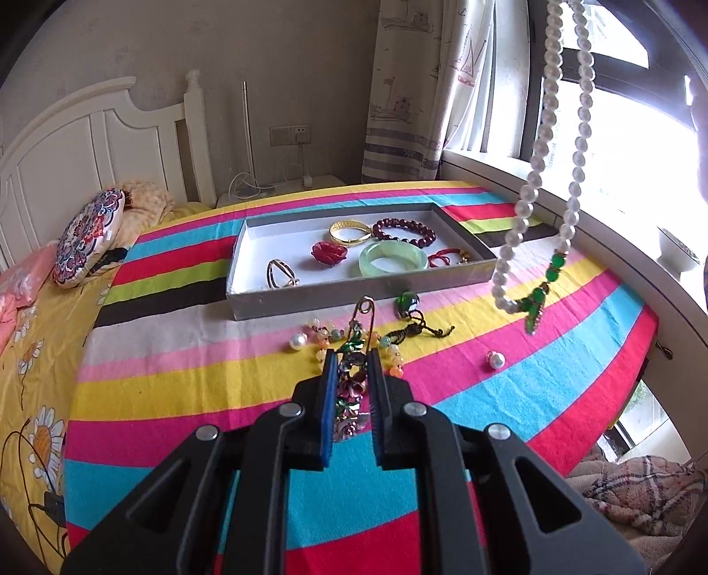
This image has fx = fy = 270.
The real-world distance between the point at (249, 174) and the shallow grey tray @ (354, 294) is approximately 93.0 cm.
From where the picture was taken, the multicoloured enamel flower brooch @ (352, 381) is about 12.3 cm away.
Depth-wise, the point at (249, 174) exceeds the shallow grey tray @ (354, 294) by 69.4 cm.
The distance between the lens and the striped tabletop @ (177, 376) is 19.2 cm.
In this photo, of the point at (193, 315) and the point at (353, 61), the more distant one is the point at (353, 61).
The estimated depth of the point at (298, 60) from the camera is 78.6 cm.
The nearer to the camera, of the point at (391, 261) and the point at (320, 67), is the point at (391, 261).
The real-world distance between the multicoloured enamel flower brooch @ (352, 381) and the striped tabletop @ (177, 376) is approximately 16.9 cm.
